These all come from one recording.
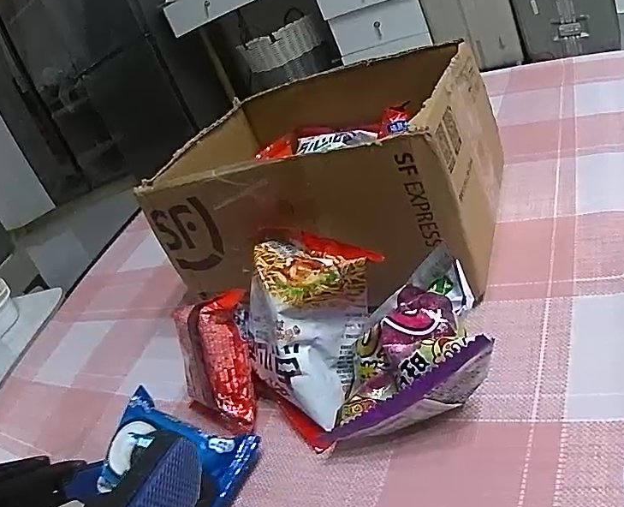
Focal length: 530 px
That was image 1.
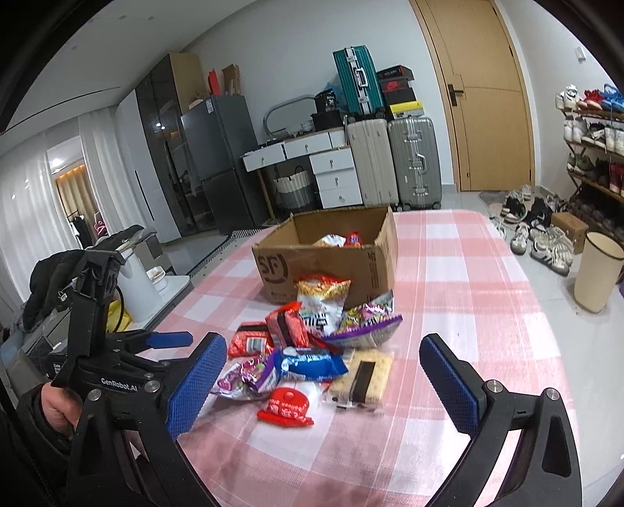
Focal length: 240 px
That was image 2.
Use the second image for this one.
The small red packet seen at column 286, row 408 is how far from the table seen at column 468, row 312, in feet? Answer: The distance of the table seen at column 468, row 312 from the small red packet seen at column 286, row 408 is about 0.9 feet.
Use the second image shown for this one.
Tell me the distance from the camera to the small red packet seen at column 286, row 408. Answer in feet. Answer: The distance between the lens and the small red packet seen at column 286, row 408 is 0.8 feet.
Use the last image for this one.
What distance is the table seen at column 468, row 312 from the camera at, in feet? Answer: Judging by eye, the table seen at column 468, row 312 is 1.0 feet from the camera.
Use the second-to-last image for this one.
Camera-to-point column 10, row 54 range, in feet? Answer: The camera sees point column 10, row 54 at a depth of 8.4 feet.
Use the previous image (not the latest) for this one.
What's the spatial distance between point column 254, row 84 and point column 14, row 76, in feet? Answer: distance from point column 254, row 84 to point column 14, row 76 is roughly 5.2 feet
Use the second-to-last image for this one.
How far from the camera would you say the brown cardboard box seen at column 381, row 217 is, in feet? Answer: The brown cardboard box seen at column 381, row 217 has a depth from the camera of 0.9 feet.
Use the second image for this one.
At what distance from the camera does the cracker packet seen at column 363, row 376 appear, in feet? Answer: The cracker packet seen at column 363, row 376 lies at roughly 0.8 feet from the camera.
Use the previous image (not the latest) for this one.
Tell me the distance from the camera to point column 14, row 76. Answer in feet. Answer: Point column 14, row 76 appears at a camera distance of 8.7 feet.
